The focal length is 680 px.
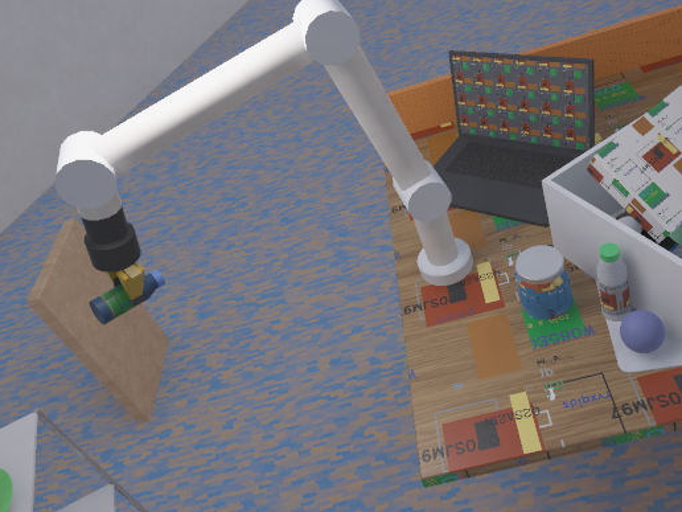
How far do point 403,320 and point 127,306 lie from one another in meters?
0.482

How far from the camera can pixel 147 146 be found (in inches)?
39.15

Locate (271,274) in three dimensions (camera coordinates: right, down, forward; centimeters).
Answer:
(-27.2, 7.2, 273.6)

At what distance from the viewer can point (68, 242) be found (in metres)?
2.191

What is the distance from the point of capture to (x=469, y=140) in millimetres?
1592

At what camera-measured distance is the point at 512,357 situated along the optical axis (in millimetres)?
1128

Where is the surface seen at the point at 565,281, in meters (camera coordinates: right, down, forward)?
(0.371, 0.042, 1.110)

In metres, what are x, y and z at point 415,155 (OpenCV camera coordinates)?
(0.125, -0.168, 1.133)

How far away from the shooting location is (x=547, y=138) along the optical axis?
145.9 centimetres

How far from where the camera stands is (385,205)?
2811 millimetres

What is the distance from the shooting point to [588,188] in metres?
1.206

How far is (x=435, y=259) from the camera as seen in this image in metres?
1.283

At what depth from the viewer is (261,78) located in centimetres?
98.0
